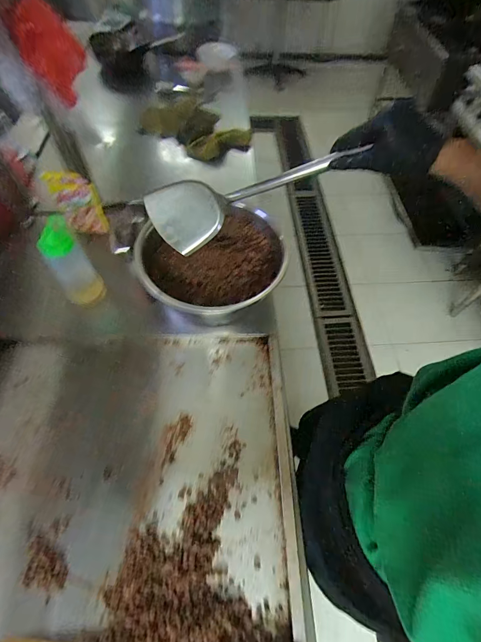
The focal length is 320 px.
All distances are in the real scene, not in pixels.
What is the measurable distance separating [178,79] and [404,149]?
1631 mm

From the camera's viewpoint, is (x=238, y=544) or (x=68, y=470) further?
(x=68, y=470)

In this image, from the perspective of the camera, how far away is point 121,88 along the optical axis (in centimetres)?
143.6

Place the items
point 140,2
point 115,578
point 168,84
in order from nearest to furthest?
point 115,578 → point 168,84 → point 140,2

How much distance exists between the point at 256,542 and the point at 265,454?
0.453ft

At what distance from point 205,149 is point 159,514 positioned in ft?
3.604

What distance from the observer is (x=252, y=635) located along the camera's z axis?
486 mm

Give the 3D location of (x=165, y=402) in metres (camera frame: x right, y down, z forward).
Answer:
(-0.152, 0.167, 0.668)

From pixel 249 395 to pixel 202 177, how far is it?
919 mm

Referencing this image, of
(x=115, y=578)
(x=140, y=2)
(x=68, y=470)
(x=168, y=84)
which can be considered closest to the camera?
(x=115, y=578)

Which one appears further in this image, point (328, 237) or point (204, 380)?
point (328, 237)

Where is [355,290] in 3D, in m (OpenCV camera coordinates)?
(0.782, -0.210, 2.112)

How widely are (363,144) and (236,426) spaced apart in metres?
0.539

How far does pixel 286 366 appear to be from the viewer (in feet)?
5.374

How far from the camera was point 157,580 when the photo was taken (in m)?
0.515

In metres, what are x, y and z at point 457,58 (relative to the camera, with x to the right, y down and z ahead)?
(0.272, -0.329, 0.378)

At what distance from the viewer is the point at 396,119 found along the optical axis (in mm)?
418

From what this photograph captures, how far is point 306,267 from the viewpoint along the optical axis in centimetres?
196.1

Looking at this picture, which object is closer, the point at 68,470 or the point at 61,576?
the point at 61,576

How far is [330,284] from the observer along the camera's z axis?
197.8 centimetres

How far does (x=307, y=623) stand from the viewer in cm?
49.2

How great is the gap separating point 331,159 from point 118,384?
589 millimetres

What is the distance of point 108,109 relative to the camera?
1556 millimetres
